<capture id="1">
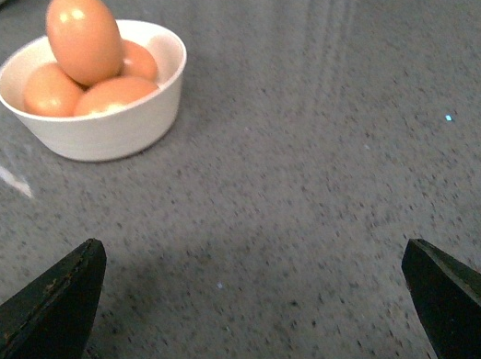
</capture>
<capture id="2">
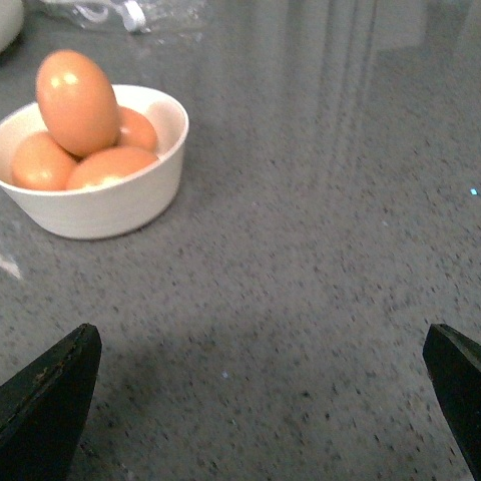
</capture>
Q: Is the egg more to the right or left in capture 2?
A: left
